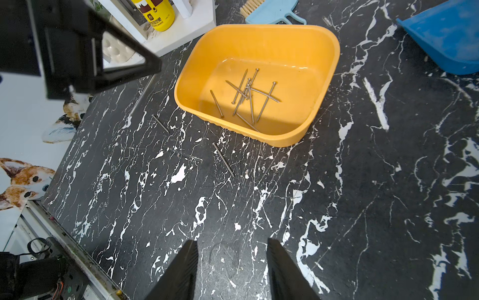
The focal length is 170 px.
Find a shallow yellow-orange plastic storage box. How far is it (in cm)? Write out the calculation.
Pixel: (293, 53)
Edges: (234, 131), (275, 24)
Size in pixels = sqrt((275 - 234)^2 + (131 - 24)^2) = 115 px
Actual size: about 17.0 cm
Depth = focal length * actual size / size in pixels = 170 * 17.0 / 115 = 25.1 cm
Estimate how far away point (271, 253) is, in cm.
8.3
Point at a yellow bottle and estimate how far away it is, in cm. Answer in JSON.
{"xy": [157, 10], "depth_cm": 42.6}
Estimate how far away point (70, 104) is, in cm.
58.6
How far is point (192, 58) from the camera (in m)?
0.32
